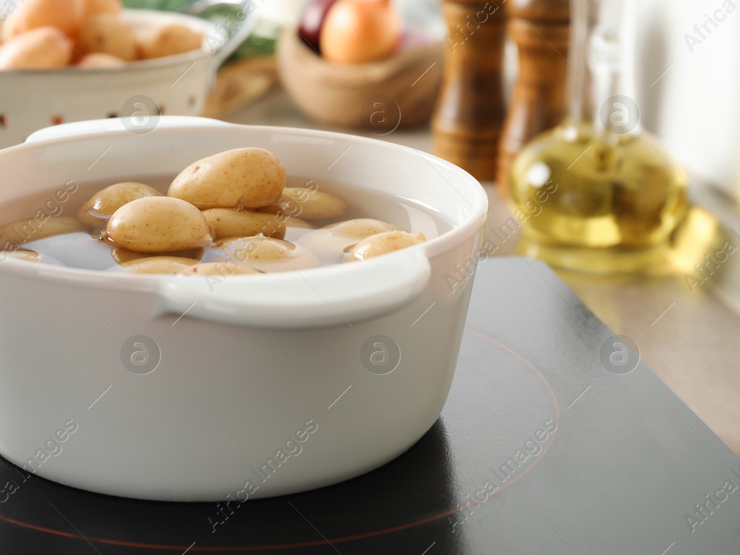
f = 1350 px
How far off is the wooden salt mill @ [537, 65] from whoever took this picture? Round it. 41 inches
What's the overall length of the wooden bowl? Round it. 6 inches
